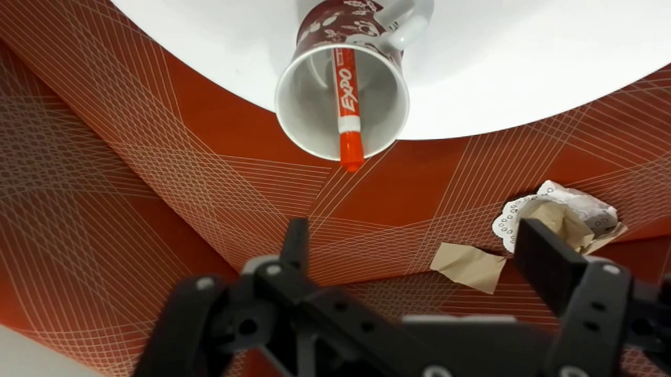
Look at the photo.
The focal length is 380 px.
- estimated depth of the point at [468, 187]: 0.82 metres.
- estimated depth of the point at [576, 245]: 0.79 metres.
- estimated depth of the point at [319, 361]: 0.10 metres.
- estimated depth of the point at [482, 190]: 0.82 metres.
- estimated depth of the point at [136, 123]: 0.76 metres.
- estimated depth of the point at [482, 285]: 0.98 metres.
